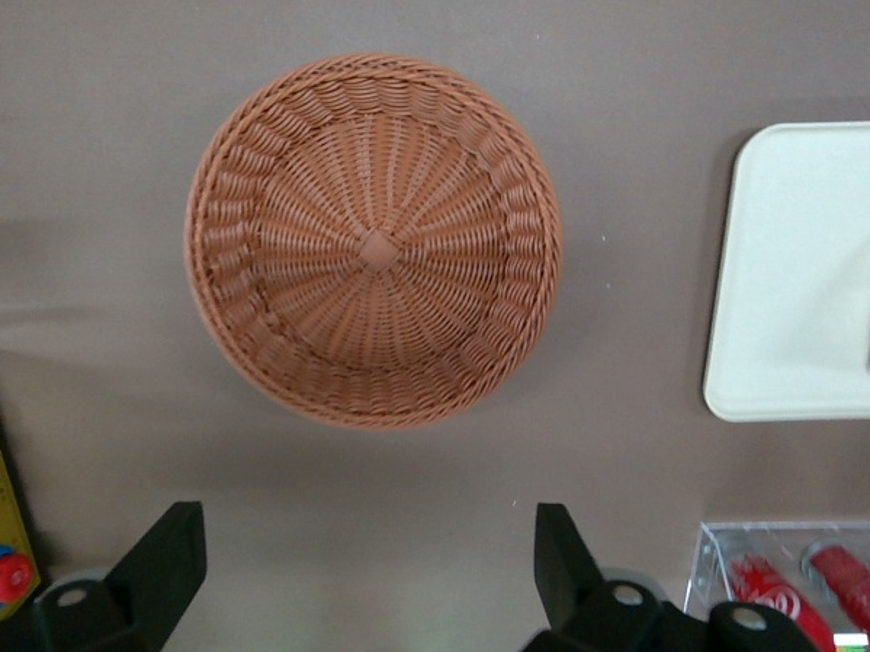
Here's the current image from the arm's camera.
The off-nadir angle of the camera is 17°.
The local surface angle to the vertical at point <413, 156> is 88°.
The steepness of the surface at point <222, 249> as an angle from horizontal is 58°.
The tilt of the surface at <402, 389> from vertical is 30°.
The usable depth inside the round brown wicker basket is 4.4 cm.
